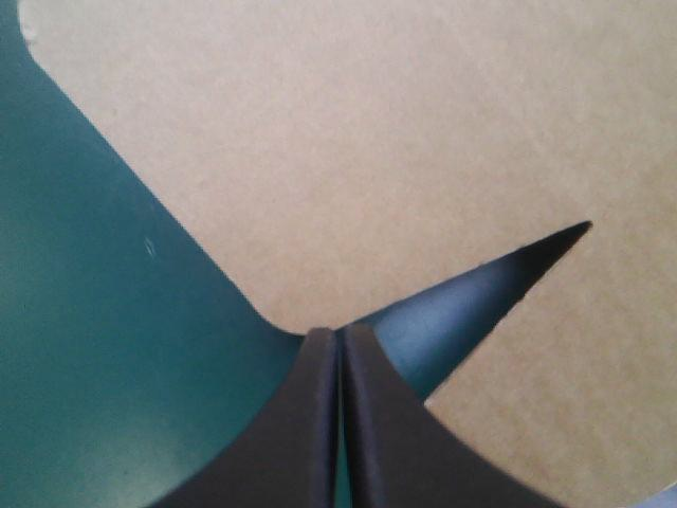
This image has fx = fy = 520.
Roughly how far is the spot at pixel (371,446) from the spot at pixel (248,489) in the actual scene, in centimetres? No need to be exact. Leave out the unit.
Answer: 2
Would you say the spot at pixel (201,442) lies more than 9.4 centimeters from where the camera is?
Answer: Yes.
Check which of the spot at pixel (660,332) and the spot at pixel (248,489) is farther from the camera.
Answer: spot at pixel (660,332)
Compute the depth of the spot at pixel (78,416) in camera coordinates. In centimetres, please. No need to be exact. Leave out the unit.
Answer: 19
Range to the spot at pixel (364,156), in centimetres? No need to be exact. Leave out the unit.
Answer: 21
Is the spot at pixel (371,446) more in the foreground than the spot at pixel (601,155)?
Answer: Yes.
